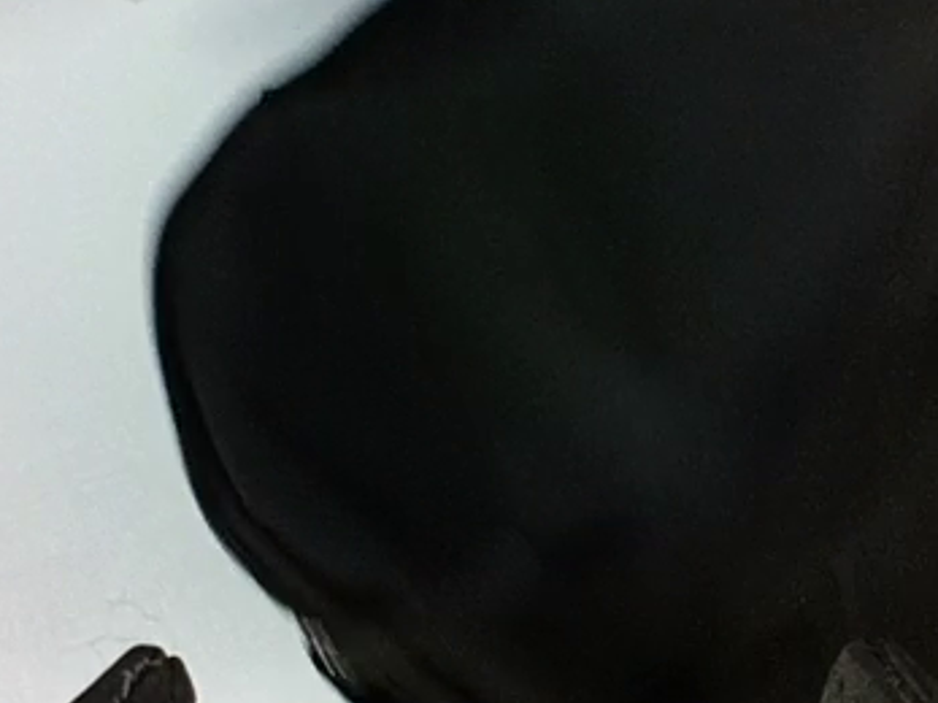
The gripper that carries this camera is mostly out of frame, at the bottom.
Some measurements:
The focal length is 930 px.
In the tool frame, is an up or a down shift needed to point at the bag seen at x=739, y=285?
Down
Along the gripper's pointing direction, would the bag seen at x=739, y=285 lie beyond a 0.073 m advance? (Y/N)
Y
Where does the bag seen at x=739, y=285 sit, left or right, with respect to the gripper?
Right
